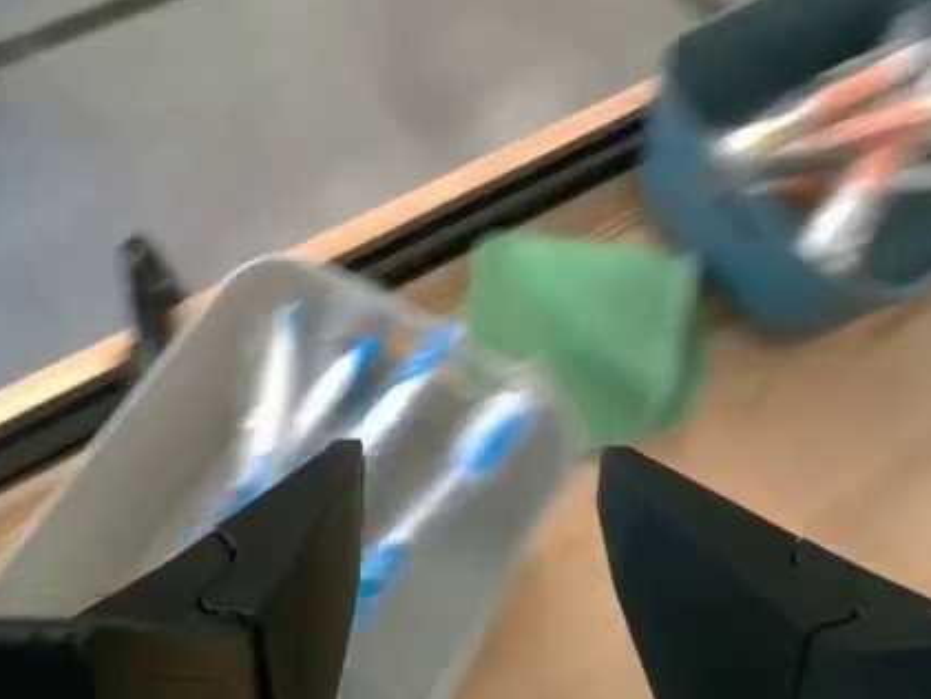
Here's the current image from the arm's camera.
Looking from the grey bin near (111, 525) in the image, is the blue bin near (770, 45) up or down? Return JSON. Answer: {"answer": "up"}
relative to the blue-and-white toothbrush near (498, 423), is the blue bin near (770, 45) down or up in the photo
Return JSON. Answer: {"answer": "up"}
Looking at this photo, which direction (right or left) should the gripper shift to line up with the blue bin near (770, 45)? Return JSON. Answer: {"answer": "right"}
